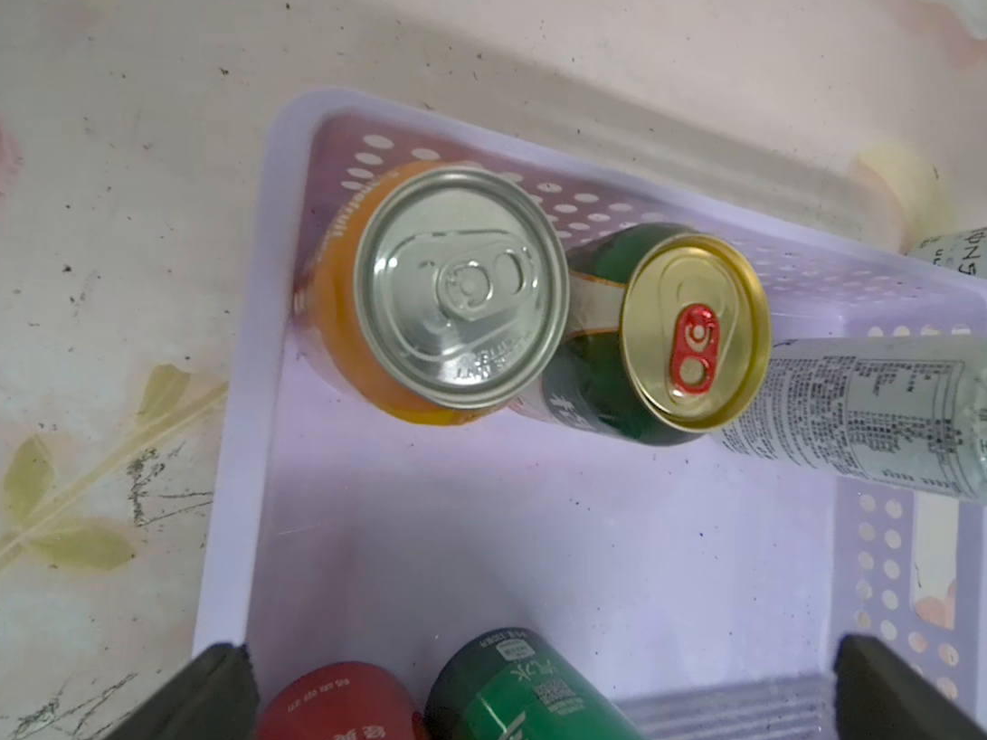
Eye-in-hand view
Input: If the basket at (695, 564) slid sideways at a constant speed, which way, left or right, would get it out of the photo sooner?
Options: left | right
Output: right
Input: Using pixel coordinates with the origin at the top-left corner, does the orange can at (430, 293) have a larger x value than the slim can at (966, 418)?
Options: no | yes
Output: no
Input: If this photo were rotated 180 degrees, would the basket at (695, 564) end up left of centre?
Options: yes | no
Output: yes
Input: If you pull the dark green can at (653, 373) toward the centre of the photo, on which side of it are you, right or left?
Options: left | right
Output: left
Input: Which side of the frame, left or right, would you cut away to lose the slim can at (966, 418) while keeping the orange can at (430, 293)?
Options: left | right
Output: right
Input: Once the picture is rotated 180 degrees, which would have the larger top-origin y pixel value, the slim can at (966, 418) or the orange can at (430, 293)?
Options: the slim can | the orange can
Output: the orange can
